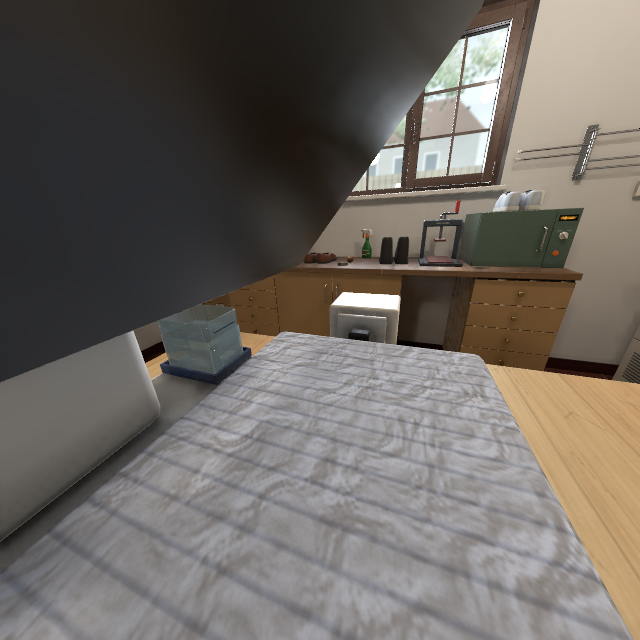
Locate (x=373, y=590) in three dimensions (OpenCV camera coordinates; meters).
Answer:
(0.025, 0.129, 0.112)

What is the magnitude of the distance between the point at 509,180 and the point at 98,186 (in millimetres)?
2202

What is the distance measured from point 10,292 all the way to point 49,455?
0.18 metres

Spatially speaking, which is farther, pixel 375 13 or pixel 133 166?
pixel 375 13

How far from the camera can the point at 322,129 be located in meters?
0.14

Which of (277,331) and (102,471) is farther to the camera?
(277,331)

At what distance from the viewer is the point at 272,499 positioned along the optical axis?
0.496 feet

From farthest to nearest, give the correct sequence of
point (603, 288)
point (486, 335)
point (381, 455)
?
point (603, 288) > point (486, 335) > point (381, 455)

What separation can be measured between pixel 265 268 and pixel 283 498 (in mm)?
189

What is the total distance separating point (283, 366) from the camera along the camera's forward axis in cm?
29.5

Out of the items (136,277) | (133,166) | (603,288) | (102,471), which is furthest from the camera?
(603,288)

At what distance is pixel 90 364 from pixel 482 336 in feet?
5.58

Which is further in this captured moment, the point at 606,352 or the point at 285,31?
the point at 606,352

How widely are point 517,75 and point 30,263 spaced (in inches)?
95.21

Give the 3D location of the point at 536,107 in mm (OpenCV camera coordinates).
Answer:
(1304, -1280, 1420)

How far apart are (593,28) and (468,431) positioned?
2.36 metres

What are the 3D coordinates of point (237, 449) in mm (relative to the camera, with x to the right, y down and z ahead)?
(-65, 102, 186)

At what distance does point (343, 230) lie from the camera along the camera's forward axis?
2.04 meters

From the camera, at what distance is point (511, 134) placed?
1.50m

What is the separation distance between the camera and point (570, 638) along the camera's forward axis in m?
0.10

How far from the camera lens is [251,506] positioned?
0.484 ft

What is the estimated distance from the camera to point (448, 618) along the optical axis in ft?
0.34

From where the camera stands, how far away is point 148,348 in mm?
2259
